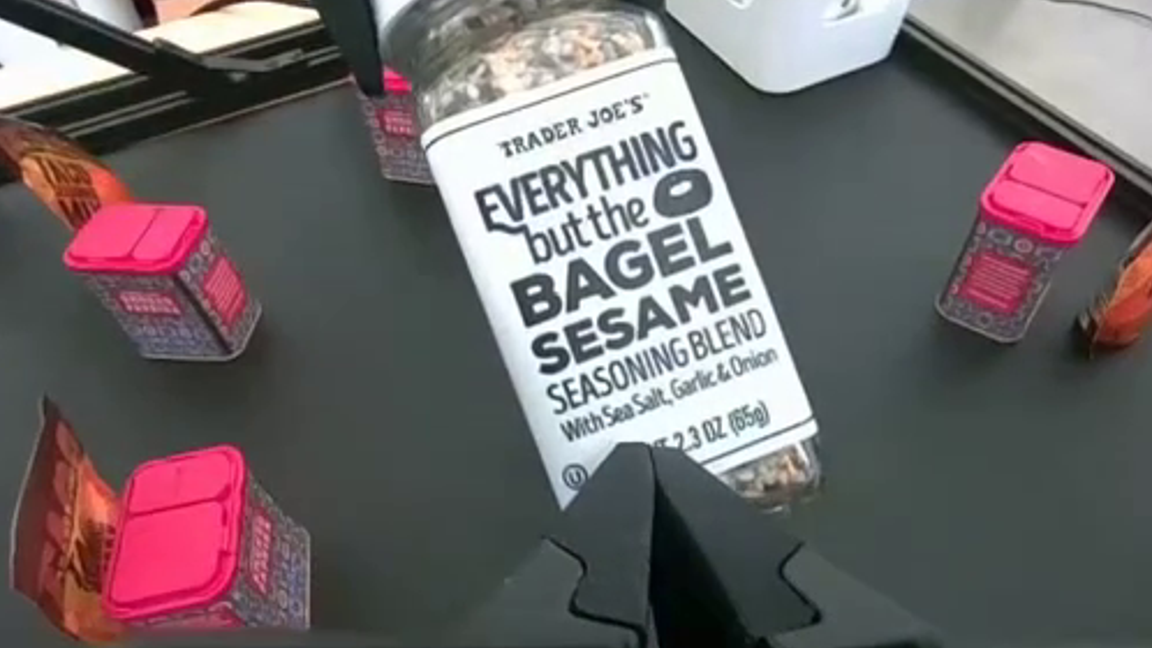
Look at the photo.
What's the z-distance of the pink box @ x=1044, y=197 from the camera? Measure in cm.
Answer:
36.0
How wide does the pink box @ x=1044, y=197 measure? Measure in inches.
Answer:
1.7
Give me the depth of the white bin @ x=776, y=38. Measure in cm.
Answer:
53.1
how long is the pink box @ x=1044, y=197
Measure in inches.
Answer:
3.9
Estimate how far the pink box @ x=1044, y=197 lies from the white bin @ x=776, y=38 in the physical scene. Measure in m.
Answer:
0.241
